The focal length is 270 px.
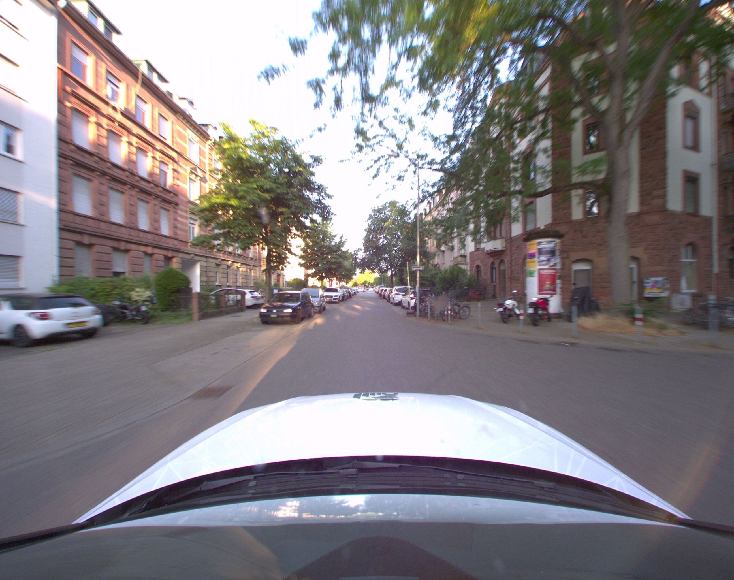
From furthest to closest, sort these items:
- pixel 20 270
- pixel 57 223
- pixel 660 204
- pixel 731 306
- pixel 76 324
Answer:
pixel 660 204 > pixel 57 223 > pixel 20 270 > pixel 731 306 > pixel 76 324

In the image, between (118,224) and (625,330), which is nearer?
(625,330)

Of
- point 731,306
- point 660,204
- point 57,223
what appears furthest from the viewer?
point 660,204

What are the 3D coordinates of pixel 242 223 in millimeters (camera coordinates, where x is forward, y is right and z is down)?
(12228, -5764, -2829)

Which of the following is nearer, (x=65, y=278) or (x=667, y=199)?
(x=65, y=278)

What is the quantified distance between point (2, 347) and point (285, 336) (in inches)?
299

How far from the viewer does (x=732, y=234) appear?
16.4m

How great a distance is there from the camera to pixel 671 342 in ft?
25.7

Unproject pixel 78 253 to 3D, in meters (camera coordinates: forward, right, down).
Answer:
(14.62, -15.63, -1.84)

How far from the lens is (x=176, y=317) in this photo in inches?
520

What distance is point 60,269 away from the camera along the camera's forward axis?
13.5 meters

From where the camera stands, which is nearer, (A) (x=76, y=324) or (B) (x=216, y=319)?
(A) (x=76, y=324)

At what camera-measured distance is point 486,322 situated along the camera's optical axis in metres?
11.7

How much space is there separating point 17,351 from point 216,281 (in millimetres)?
21875

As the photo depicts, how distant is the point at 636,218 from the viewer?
1525 centimetres

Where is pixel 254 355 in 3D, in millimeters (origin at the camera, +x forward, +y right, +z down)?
(6863, -2942, 1651)

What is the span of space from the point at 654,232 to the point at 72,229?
30440 mm

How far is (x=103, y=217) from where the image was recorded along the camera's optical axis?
15.8 m

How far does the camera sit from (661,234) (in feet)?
48.2

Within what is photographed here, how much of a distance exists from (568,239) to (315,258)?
912 inches

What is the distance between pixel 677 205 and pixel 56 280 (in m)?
32.4

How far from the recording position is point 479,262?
29275 mm

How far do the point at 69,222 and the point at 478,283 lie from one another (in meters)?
29.2
